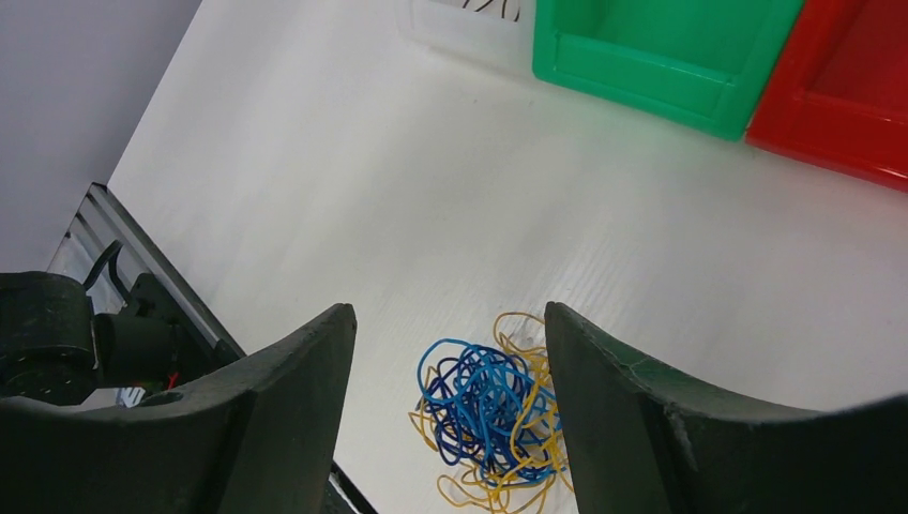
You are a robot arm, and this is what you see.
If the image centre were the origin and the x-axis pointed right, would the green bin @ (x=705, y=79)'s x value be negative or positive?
Positive.
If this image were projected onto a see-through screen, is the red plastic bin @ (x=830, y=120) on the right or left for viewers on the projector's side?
Right.
